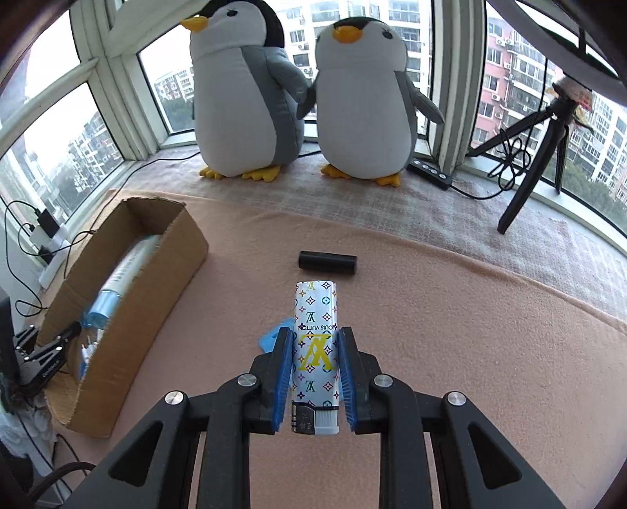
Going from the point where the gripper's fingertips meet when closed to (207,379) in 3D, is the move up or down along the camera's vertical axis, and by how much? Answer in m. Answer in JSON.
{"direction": "down", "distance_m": 0.053}

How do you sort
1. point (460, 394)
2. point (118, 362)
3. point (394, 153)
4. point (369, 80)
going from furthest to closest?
point (394, 153), point (369, 80), point (118, 362), point (460, 394)

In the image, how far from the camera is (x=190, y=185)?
0.35 meters

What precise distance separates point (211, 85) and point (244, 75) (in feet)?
0.16

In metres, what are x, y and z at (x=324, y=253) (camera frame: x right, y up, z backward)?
(0.008, 0.017, -0.215)

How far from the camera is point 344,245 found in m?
0.23

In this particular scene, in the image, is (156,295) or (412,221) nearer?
(156,295)

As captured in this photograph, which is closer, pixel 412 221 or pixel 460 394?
pixel 460 394

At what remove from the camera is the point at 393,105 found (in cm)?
19.9

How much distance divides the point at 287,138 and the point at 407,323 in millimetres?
268

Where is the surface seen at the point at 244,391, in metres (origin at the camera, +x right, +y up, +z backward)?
(-0.023, -0.039, -0.070)

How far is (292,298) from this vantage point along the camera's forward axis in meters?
0.21

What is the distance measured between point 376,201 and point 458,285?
134 mm

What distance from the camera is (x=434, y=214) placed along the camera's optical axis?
248mm

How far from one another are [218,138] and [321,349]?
31.4cm

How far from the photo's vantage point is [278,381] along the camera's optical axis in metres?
0.08

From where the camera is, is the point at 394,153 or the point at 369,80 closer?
the point at 369,80

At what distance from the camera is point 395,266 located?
0.705 ft

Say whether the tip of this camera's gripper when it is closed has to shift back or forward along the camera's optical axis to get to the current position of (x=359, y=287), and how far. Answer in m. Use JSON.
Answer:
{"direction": "forward", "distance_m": 0.078}

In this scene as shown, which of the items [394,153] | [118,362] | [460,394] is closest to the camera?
[460,394]

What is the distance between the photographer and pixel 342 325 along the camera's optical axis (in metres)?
0.19

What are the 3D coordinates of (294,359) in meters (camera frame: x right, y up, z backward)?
(-0.009, -0.041, -0.107)

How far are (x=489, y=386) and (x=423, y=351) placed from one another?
2.72 inches

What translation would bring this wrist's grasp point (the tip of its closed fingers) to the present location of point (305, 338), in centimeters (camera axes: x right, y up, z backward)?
(-0.6, 0.5, 1.8)

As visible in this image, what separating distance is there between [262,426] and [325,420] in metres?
0.04

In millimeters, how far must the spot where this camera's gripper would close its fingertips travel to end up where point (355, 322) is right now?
68

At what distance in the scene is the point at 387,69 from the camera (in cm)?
17.1
